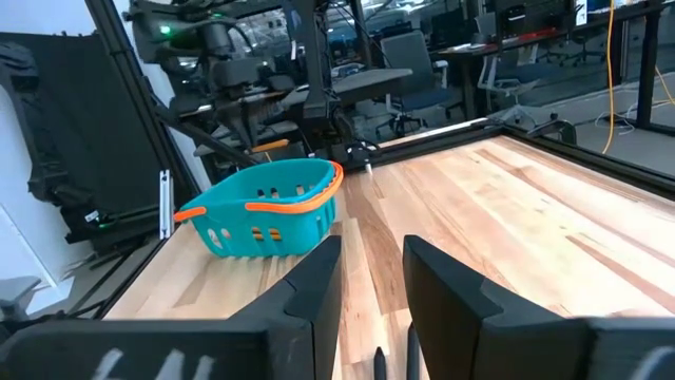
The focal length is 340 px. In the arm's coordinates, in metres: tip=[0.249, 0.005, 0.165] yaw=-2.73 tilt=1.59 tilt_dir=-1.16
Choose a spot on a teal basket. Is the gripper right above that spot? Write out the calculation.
Teal basket: at (264, 214)
Going straight down, the gripper lands: below the picture
Error right in the picture ~ -0.141 m
Error up in the picture ~ 0.325 m
Picture right, in the arm's axes = (cos(yaw), sin(yaw)) = (cos(-2.73), sin(-2.73)) = (-0.916, -0.400)
Picture up, in the arm's axes = (-sin(yaw), cos(yaw)) = (0.400, -0.916)
Move = error right * picture right + error up * picture up = -0.141 * (-0.916, -0.400) + 0.325 * (0.400, -0.916) = (0.259, -0.241) m
New position = tip + move = (0.249, 0.005) + (0.259, -0.241) = (0.508, -0.236) m
Distance to move = sqrt(0.259**2 + (-0.241)**2) = 0.354 m
Lined up (within 0.02 m)? 0.354 >= 0.02, so no
